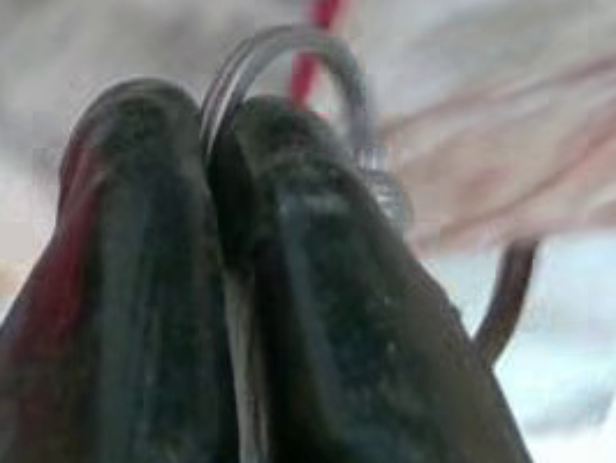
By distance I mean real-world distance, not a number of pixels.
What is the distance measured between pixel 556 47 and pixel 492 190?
0.128 meters

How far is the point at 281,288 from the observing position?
6.7cm

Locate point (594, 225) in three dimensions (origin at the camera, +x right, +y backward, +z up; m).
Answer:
(0.152, -0.547, 0.005)

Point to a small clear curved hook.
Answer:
[295, 72]

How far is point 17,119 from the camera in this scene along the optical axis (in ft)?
2.562

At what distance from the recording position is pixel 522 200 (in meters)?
0.481

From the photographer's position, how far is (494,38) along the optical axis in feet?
1.052

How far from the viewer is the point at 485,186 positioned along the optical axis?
1.484ft

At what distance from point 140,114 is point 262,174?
0.014 metres

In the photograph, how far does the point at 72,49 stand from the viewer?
0.811m

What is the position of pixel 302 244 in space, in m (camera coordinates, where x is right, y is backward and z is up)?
(-0.001, -0.069, -0.001)

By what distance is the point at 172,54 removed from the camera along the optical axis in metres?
0.826

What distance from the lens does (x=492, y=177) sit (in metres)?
0.442

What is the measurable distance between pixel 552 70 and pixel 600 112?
0.188ft
